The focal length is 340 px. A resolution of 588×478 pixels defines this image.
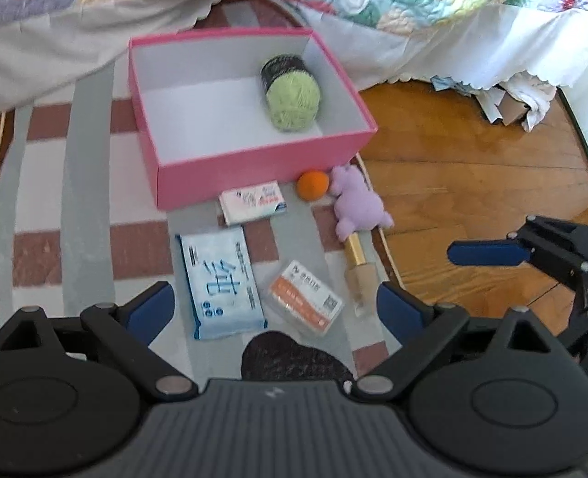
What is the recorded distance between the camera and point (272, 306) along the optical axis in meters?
0.404

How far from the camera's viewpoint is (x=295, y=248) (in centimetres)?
44.4

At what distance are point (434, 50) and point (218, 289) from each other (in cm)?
63.3

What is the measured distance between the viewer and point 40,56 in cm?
33.1

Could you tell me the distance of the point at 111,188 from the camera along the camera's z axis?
0.378 metres

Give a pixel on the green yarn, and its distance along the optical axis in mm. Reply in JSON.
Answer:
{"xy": [294, 99], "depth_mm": 449}

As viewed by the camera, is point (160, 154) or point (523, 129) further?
point (523, 129)

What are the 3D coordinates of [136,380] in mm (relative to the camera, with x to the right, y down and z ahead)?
(-32, 31, 62)

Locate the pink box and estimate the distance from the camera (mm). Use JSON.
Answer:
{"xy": [264, 164], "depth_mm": 383}

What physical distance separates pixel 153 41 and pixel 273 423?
17.70 inches

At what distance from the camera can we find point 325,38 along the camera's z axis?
0.487m

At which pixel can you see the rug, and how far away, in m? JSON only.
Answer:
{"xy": [85, 207], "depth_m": 0.356}

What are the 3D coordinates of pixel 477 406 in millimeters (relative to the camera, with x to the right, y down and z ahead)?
(35, 33, 53)

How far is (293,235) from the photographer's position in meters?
0.448

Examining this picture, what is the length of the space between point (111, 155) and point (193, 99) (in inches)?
5.98

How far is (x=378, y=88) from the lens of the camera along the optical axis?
2.158ft

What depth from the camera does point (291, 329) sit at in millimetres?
401

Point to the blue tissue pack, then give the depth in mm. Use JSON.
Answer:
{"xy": [221, 285], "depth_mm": 376}

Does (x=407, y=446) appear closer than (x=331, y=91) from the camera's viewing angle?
Yes

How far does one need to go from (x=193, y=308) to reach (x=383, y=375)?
32.6 cm

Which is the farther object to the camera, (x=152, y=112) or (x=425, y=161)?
(x=425, y=161)
